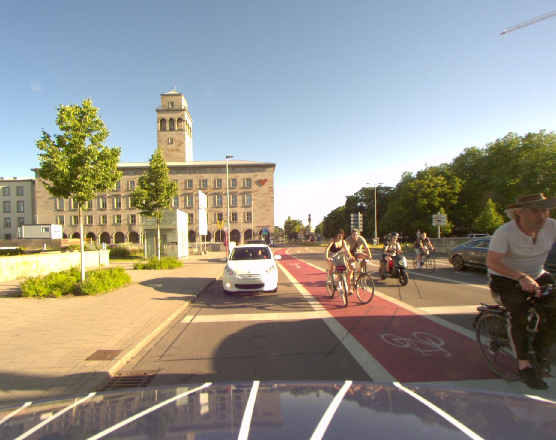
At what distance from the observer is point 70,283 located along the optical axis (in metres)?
7.19

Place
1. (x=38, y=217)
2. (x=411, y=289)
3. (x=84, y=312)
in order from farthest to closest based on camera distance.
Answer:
1. (x=38, y=217)
2. (x=411, y=289)
3. (x=84, y=312)

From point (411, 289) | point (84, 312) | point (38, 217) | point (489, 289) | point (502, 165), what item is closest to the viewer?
point (489, 289)

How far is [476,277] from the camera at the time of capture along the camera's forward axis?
2712 millimetres

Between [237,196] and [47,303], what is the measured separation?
60.7 m

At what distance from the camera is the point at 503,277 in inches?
108

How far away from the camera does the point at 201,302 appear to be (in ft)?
24.5

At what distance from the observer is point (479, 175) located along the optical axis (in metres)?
73.5

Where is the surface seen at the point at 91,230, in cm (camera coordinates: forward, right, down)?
(6361, -4632, 250)

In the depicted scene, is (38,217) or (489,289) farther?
(38,217)

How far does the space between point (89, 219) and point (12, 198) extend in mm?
22767

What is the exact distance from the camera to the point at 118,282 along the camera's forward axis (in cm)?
850

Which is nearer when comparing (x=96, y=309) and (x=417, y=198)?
(x=96, y=309)

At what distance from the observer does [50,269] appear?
37.9 ft

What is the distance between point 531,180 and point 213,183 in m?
72.2

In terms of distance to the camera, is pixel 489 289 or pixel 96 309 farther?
pixel 96 309

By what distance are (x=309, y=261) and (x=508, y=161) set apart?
78.6 meters

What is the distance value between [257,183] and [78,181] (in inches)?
2391

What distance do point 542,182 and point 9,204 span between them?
417 feet

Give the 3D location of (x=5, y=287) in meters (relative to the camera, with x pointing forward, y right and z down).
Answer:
(8.82, -9.79, 2.40)

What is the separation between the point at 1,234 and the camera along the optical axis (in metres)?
65.1

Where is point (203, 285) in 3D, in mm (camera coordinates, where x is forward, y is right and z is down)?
(9846, -2847, 2446)

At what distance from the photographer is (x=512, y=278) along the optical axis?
8.86 feet
